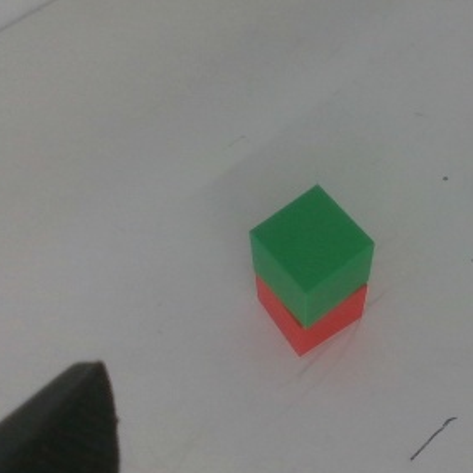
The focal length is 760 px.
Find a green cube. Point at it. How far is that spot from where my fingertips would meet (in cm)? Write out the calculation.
Where the fingertips would meet: pixel (353, 417), depth ≈ 11.9 cm
Green cube: pixel (313, 244), depth ≈ 41.6 cm
Ahead = object depth - fingertip depth = 41.6 - 11.9 = 29.7 cm
Right of the fingertips ≈ -1.1 cm
Down from the fingertips ≈ -1.7 cm
Total distance = sqrt(ahead^2 + right^2 + down^2) = sqrt(29.7^2 + (-1.1)^2 + (-1.7)^2) = 29.8 cm
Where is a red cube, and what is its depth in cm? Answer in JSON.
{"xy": [330, 324], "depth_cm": 47.5}
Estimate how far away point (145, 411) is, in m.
0.481
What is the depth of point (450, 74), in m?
0.631
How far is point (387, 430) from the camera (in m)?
0.475
